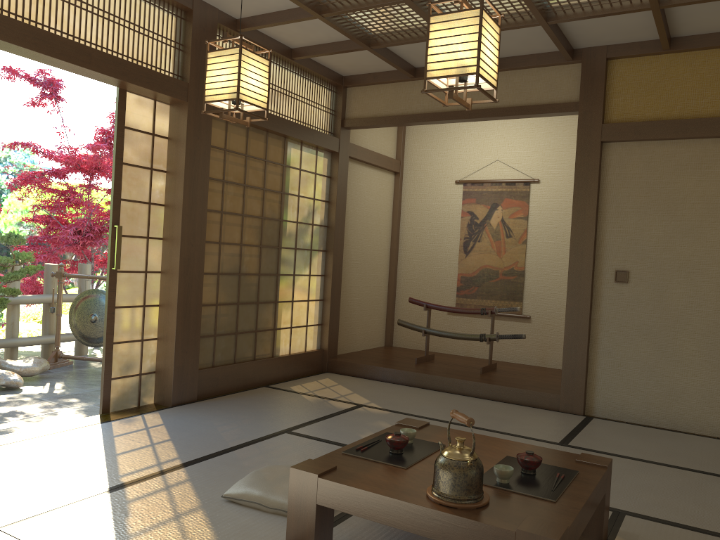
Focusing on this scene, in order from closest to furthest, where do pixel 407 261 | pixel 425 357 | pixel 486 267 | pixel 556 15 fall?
pixel 556 15 → pixel 425 357 → pixel 486 267 → pixel 407 261

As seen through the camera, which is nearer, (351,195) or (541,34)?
(541,34)

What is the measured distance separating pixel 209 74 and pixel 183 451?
2071mm

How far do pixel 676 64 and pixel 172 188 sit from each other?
396 cm

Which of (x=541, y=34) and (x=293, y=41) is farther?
(x=293, y=41)

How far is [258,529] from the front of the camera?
260 cm

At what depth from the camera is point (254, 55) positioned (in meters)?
2.97

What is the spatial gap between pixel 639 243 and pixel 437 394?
2100mm

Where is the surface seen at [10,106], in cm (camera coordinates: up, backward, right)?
(250, -953, -535)

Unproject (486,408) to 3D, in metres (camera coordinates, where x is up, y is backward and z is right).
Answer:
(-1.13, -5.08, 1.03)

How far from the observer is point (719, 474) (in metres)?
3.71

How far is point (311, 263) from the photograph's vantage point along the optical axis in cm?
613

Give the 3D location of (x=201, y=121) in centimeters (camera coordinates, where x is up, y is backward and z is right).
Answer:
(111, -465, -118)

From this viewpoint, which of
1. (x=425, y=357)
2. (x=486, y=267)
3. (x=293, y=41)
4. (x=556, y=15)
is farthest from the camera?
(x=486, y=267)

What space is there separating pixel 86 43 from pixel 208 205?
1.44 meters

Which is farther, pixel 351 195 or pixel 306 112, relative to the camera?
pixel 351 195

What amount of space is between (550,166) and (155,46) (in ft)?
13.7

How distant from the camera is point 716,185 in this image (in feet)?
15.3

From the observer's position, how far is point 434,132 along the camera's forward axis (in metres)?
7.32

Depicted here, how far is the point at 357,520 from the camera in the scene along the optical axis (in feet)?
9.03

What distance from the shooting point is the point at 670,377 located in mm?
4807

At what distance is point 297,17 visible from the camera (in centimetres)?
461

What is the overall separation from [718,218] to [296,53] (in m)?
3.69
